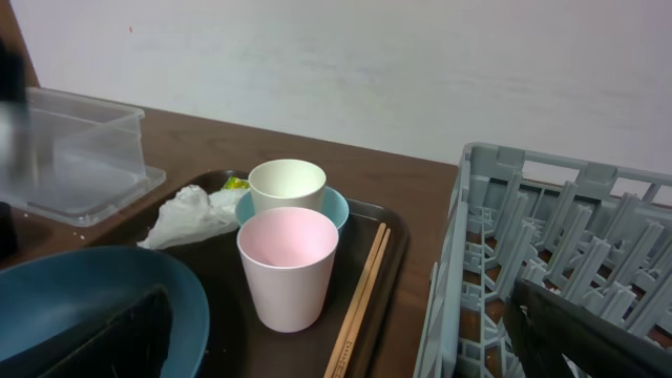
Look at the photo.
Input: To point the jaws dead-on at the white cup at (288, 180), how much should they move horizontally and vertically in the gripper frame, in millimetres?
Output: 48 left; 70 down
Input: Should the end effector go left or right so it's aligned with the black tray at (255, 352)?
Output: left
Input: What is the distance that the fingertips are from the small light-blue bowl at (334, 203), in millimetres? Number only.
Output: 285
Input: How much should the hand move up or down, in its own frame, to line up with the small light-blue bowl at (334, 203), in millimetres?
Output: 102 down
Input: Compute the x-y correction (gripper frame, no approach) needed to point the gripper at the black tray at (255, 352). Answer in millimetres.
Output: 61 left; 156 down
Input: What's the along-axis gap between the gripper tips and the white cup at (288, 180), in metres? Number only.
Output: 0.256
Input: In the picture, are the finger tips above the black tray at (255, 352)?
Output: yes
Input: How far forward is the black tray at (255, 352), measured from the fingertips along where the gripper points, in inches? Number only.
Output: 4.6
